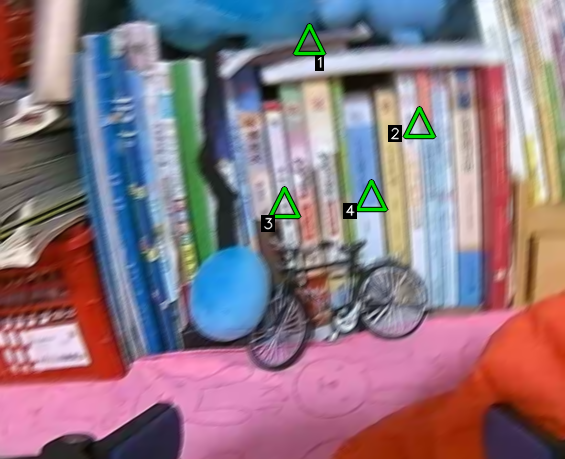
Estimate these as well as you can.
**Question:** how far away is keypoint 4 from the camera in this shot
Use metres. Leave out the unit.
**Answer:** 0.458

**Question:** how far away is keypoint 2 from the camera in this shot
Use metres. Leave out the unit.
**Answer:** 0.417

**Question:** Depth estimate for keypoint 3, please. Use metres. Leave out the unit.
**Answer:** 0.432

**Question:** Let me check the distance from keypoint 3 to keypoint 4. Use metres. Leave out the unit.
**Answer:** 0.084

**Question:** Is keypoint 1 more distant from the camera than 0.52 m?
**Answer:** No.

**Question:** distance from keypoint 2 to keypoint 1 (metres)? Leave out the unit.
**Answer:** 0.116

